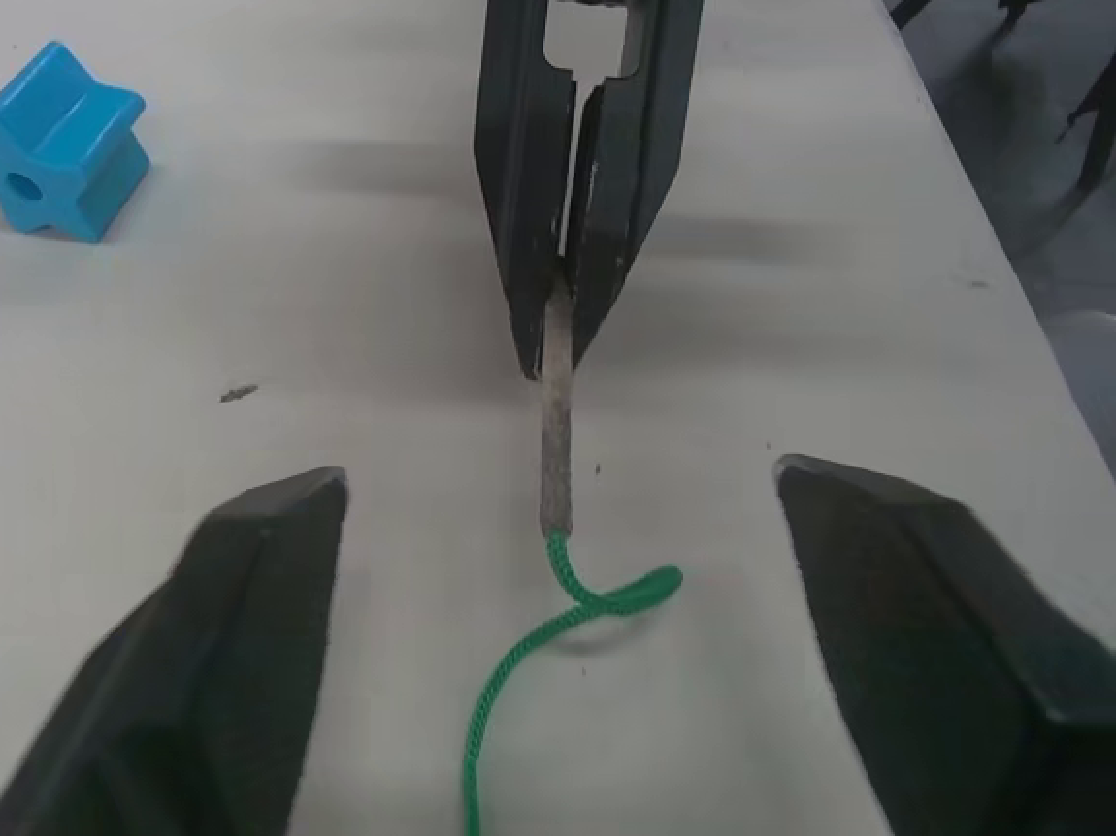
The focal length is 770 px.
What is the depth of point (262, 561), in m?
0.07
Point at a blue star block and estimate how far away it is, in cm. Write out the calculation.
Pixel: (53, 148)
Edges: (4, 212), (123, 90)
Size in the image = √((123 - 4)² + (212 - 90)²) = 170 px
Real size ≈ 3.8 cm
Depth = focal length · real size / size in the image = 770 · 3.8 / 170 = 17.2 cm
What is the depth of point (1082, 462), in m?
0.14
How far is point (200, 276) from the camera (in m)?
0.17
